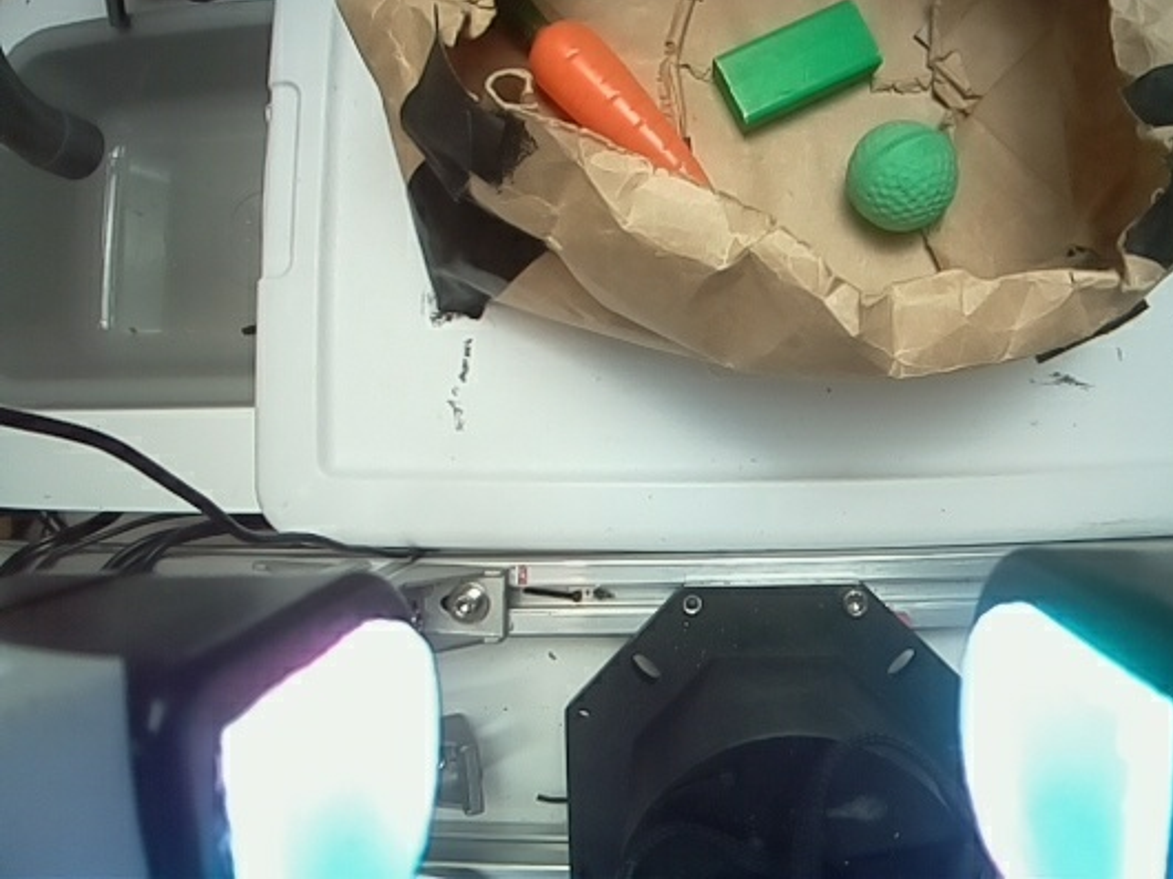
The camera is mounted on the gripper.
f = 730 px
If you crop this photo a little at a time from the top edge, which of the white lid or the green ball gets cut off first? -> the green ball
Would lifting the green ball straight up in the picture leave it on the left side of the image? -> no
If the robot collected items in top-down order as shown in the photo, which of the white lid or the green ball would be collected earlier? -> the green ball
